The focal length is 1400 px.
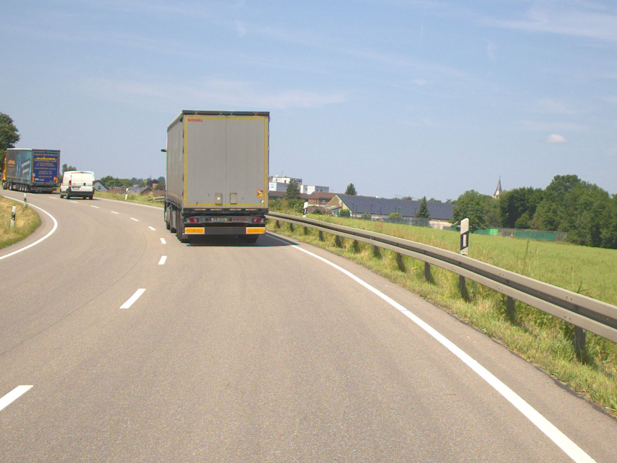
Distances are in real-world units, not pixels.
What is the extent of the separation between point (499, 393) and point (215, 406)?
2.30 metres

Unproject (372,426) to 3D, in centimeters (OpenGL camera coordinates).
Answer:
(44, -131, -951)

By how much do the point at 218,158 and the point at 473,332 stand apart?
24884 millimetres

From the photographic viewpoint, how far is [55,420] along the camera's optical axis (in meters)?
9.71

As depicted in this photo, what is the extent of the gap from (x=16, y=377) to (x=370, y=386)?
9.88 ft

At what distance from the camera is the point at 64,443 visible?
884 cm

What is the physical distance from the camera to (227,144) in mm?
40221

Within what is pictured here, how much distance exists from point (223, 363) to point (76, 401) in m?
2.61

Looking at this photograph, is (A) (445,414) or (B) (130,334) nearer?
(A) (445,414)

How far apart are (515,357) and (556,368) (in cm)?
60

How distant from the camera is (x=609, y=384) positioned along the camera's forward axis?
11.5m

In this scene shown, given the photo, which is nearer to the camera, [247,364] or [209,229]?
[247,364]

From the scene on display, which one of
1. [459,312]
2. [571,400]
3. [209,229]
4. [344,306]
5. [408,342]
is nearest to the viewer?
[571,400]

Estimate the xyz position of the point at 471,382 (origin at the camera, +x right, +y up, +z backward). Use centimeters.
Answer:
(138, -127, -1180)

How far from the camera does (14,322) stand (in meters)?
17.2

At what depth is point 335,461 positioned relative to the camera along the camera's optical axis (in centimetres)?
816

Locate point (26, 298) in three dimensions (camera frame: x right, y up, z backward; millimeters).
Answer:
(-4213, -990, -21003)

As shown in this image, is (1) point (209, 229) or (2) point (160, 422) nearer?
(2) point (160, 422)

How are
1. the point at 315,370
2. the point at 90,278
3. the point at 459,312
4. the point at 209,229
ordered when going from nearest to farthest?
the point at 315,370
the point at 459,312
the point at 90,278
the point at 209,229

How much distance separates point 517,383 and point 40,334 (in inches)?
245

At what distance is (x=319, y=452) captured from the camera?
27.8 feet

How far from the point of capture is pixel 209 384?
457 inches

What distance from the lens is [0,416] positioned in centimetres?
988
